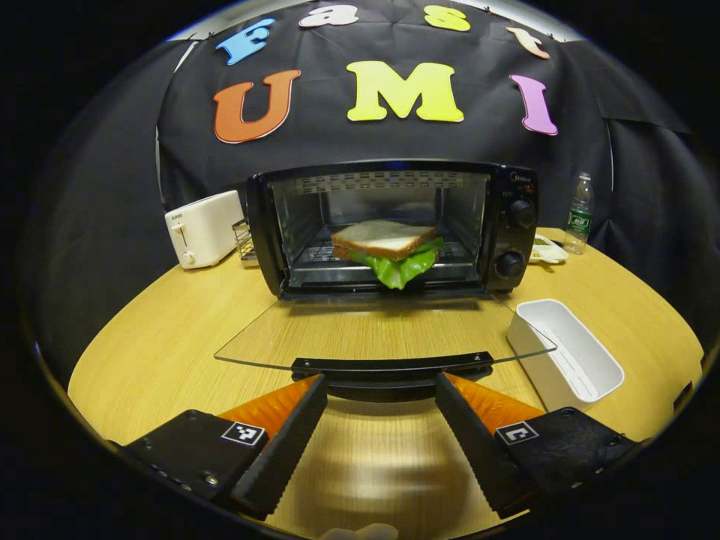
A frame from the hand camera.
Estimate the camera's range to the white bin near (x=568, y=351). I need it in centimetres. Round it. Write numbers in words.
eighteen centimetres
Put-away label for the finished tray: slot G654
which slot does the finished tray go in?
Slot G654
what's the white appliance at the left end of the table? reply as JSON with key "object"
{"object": "toaster"}
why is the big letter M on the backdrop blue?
It isn't blue, the big M is yellow.
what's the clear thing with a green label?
It's a plastic bottle.
